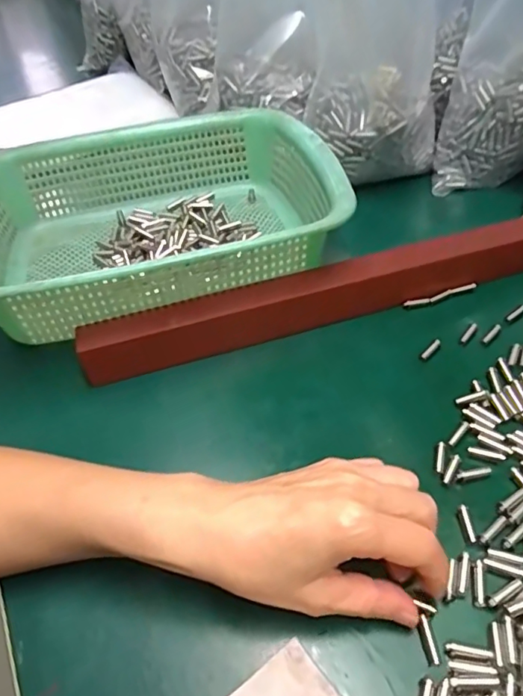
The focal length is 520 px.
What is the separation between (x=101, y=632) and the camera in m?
0.262

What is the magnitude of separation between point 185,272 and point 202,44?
409mm

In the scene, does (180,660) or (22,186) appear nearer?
(180,660)

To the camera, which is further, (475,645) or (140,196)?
(140,196)

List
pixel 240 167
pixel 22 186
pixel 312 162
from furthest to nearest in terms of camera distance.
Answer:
pixel 240 167
pixel 22 186
pixel 312 162

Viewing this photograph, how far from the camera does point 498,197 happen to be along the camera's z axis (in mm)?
522

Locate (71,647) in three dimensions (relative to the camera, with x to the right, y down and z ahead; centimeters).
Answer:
(-9.2, 14.5, 25.8)

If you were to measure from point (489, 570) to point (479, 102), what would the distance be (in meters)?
0.400

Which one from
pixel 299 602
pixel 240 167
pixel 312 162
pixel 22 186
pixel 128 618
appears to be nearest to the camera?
pixel 299 602

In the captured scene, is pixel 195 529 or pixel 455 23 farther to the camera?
pixel 455 23

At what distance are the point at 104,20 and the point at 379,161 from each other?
523 mm

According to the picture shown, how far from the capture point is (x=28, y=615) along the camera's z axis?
0.267 meters

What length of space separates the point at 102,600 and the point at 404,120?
44.6 centimetres

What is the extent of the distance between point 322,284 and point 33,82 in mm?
704

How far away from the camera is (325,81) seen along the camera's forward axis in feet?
1.596

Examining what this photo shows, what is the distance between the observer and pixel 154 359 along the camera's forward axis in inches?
14.68

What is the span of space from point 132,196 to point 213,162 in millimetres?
87

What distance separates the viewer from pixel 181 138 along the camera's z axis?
49.4 cm

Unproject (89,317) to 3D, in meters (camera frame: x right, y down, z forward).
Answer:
(-0.120, -0.022, 0.367)

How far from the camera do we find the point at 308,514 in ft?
0.761

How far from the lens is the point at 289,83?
1.751ft

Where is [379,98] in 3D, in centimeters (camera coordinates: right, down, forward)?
(11.1, -23.5, 48.0)

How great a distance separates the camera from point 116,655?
0.256m
